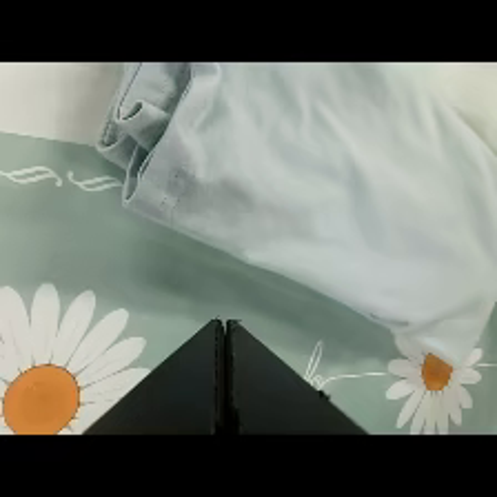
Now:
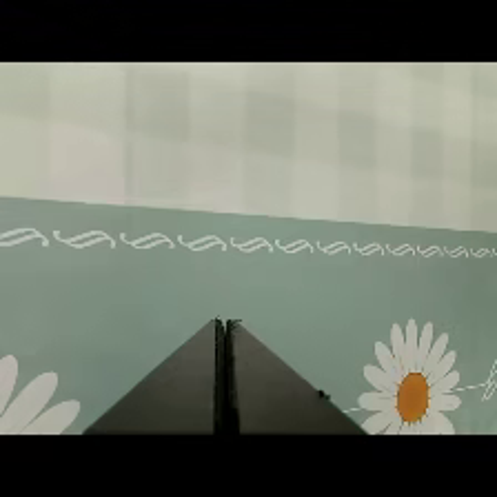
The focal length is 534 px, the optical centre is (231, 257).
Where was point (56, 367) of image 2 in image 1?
[126, 305]
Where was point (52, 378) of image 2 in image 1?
[122, 315]
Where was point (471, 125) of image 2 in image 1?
out of view
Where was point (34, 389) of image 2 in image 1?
[107, 323]
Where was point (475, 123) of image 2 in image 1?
out of view
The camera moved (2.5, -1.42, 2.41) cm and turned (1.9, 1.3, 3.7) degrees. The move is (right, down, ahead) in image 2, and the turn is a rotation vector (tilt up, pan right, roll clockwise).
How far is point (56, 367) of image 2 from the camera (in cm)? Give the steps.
In image 1: (126, 305)
Lens distortion: small
Without the rotation = (126, 305) rotated by (-1.9, -1.3, -3.7) degrees = (117, 330)
Disparity in x = 117 − 56 = 61 px
Pixels from centre = 117 − 231 = -114 px
Depth = (focal length × move right − pixels from centre × move ahead) / disparity = (534 × 2.5 − (-114) × 2.41) / 61 = (1335 − (-274.74)) / 61 = 1609.74 / 61 = 26.4 cm
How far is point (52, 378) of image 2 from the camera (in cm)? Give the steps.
In image 1: (122, 315)
Lens distortion: small
Without the rotation = (122, 315) rotated by (-1.9, -1.3, -3.7) degrees = (113, 341)
Disparity in x = 113 − 52 = 61 px
Pixels from centre = 113 − 231 = -118 px
Depth = (focal length × move right − pixels from centre × move ahead) / disparity = (534 × 2.5 − (-118) × 2.41) / 61 = (1335 − (-284.38)) / 61 = 1619.38 / 61 = 26.5 cm
